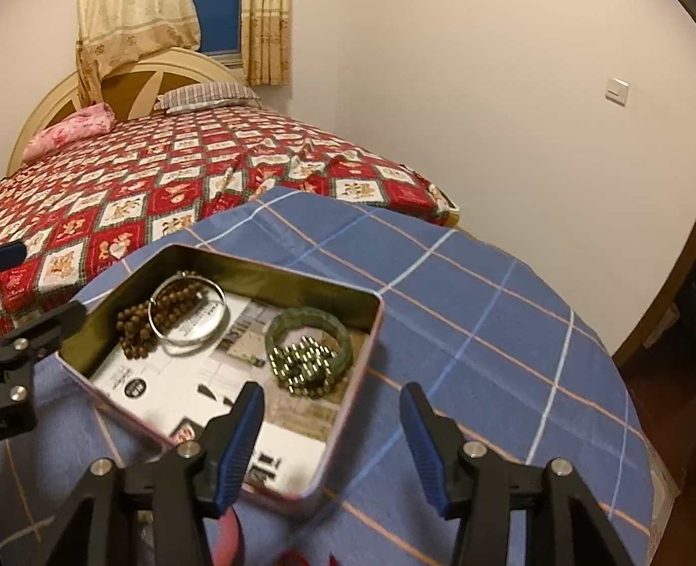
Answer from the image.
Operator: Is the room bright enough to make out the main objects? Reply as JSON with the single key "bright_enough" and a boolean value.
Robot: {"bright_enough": true}
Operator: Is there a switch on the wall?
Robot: Yes, there is a white switch on the wall.
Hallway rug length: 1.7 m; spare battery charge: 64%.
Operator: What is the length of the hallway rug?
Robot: 1.7 m
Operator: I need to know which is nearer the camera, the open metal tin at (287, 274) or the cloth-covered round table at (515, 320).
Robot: The open metal tin.
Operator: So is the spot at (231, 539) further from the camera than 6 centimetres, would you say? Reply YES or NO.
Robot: YES.
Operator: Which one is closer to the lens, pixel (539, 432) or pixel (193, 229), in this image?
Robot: Pixel (539, 432).
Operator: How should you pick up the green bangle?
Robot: Gently, by its rim, without dropping it
